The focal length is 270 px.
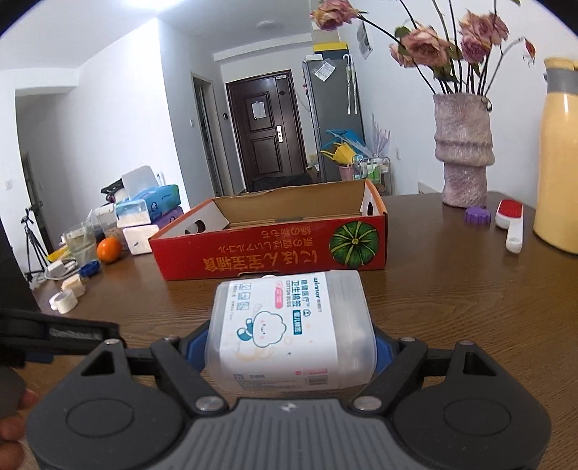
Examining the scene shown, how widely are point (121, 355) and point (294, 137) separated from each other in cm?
489.2

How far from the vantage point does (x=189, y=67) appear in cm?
270.6

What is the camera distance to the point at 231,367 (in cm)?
10.6

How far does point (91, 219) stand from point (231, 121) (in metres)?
4.507

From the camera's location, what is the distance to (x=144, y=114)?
2305 mm

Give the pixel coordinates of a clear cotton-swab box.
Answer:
[289, 329]

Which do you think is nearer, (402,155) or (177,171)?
(402,155)

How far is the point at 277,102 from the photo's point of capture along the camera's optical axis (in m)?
4.161

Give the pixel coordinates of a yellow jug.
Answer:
(557,162)

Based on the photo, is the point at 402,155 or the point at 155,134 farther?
the point at 155,134

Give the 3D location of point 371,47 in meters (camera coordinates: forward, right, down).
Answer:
(1.551, 0.645, -1.692)

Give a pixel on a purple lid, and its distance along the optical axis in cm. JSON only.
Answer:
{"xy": [477, 216], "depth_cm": 39.3}

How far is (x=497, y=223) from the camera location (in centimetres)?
36.8

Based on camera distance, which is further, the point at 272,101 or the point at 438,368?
the point at 272,101

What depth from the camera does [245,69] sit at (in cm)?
384.2

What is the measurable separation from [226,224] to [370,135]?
94.76 inches

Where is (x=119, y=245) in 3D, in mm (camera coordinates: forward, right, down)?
(536, -398, -37)

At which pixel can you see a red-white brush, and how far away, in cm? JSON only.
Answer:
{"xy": [509, 224], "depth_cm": 32.8}

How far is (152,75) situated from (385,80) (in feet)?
7.746

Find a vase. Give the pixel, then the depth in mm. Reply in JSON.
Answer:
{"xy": [464, 152], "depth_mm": 415}

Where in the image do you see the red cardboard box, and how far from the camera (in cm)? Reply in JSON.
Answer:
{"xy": [267, 249], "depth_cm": 33.1}

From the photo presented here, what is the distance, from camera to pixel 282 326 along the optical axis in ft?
0.371

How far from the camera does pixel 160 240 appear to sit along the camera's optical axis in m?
0.350
